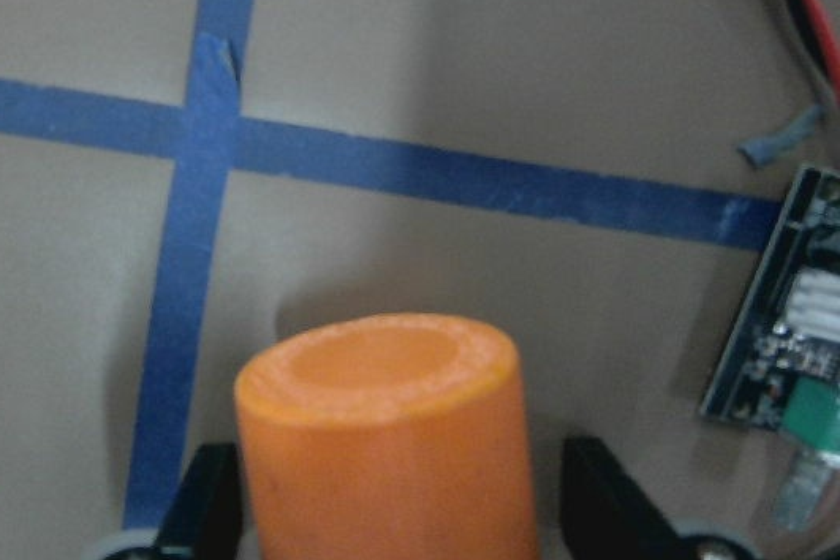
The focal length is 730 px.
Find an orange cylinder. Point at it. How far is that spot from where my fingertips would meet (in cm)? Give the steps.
Where the fingertips would meet: at (395, 473), depth ≈ 16.0 cm
Orange cylinder: at (385, 424), depth ≈ 10.2 cm
Forward = object depth − fingertip depth = 10.2 − 16.0 = -5.8 cm
Right of the fingertips ≈ -0.6 cm
Down from the fingertips ≈ -2.8 cm
Total distance = √(forward² + right² + down²) = √((-5.8)² + (-0.6)² + (-2.8)²) = 6.5 cm
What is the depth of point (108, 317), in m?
0.144
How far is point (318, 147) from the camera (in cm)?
13.9
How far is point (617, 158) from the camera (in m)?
0.139
